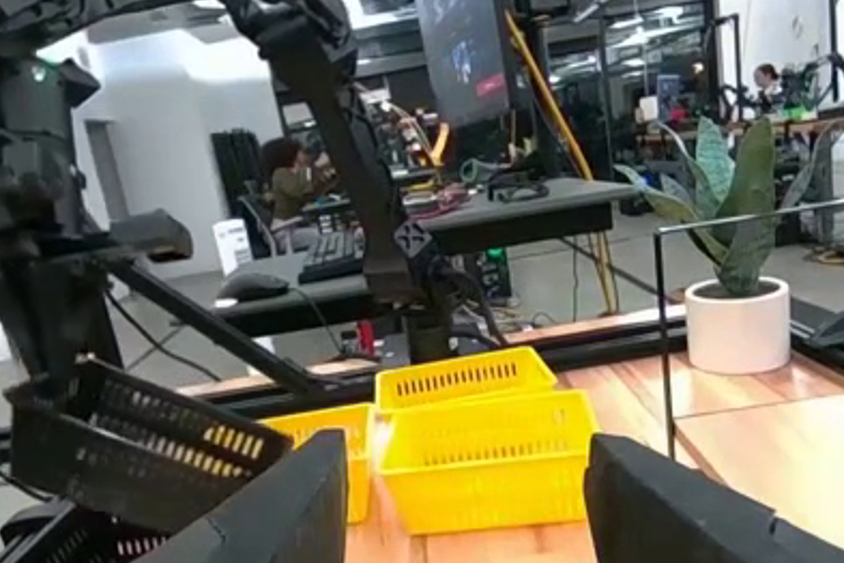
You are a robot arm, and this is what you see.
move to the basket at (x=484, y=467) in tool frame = right: 35 millimetres, down: 186 millimetres and forward: 300 millimetres
